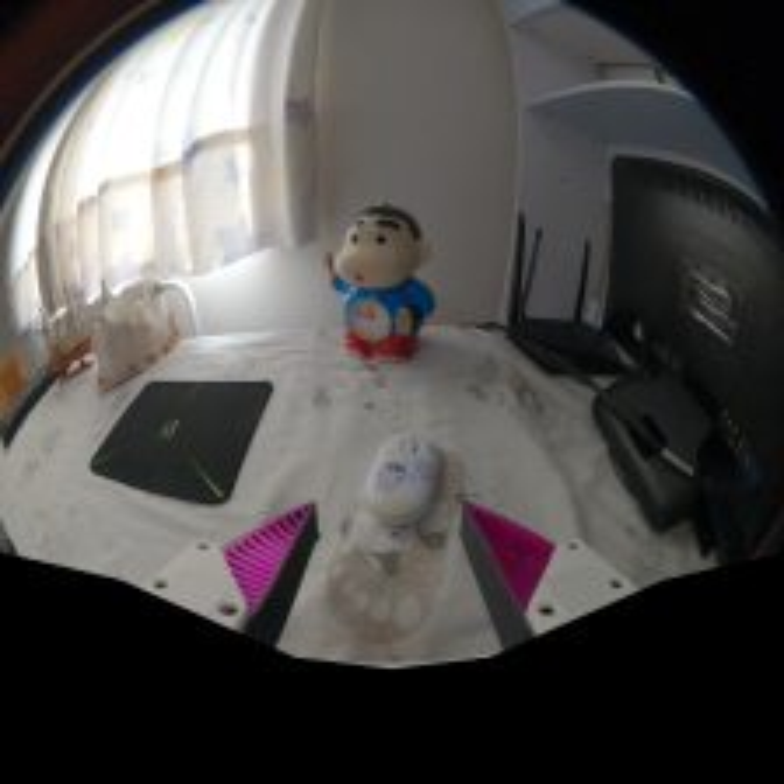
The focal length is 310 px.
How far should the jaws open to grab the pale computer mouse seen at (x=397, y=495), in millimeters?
Somewhere near 66mm.
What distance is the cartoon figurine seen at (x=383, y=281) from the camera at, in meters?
Close to 0.369m.
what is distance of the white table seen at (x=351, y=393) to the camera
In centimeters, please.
Somewhere near 38.8cm.
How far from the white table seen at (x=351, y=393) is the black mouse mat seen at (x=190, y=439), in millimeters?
About 215mm, straight-line.
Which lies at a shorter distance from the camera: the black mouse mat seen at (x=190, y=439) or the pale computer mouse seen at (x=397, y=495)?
The pale computer mouse is closer.
